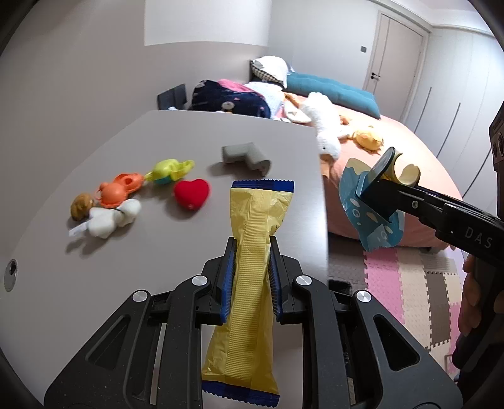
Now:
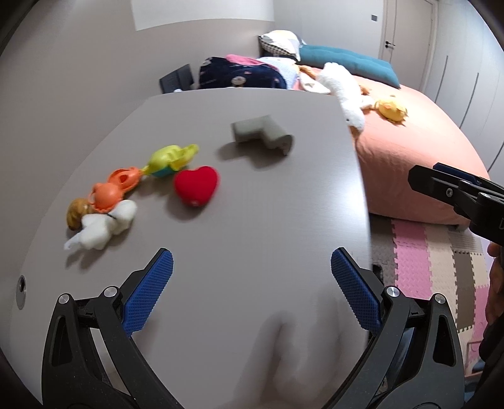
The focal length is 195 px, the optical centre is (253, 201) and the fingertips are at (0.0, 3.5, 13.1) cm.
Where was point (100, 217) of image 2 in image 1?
[108, 210]
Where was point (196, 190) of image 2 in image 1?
[192, 197]
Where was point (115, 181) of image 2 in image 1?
[120, 182]
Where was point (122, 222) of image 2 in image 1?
[128, 216]
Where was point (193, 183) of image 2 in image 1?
[190, 191]
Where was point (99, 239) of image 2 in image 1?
[105, 229]
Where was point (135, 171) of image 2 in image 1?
[138, 177]
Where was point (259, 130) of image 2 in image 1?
[244, 154]
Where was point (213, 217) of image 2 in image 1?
[203, 220]
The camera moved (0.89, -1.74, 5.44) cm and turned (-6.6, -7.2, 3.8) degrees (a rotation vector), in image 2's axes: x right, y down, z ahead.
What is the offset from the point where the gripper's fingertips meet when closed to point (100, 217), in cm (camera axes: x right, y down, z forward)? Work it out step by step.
In image 1: (108, 210)
Lens distortion: too large to triangulate
Depth: about 16.3 cm
Right of the camera: about -16.6 cm
Down from the camera: about 1.8 cm
From the fingertips = (right, down, depth) - fingertips = (-16.6, 1.8, 16.3) - (0.0, 3.5, 13.1) = (-16.6, -1.7, 3.2) cm
Would closing now pinch that exact spot? no
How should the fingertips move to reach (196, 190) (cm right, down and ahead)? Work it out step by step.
In image 1: (192, 197)
Lens distortion: small
Corrected for the turn = (192, 197) rotated by (6.6, 7.2, -3.8) degrees = (217, 178)
Parallax in x = 217 - 196 = 21 px
Pixels from centre = 217 - 253 = -36 px
Depth = (focal length * move right - pixels from centre * move ahead) / parallax = (195 * 0.89 - (-36) * 5.44) / 21 = (173.55 - (-195.84)) / 21 = 369.39 / 21 = 17.6 cm
Right of the camera: about -5.3 cm
Down from the camera: about -1.0 cm
From the fingertips = (right, down, depth) - fingertips = (-5.3, -1.0, 17.6) - (0.0, 3.5, 13.1) = (-5.3, -4.5, 4.5) cm
Would closing now pinch that exact spot? no
